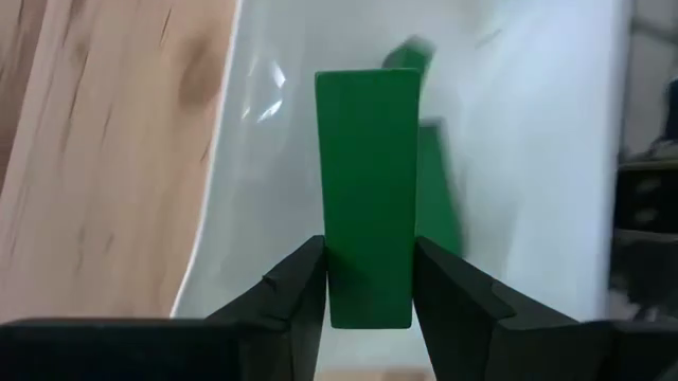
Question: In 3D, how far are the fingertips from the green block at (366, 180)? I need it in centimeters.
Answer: Roughly 3.1 cm.

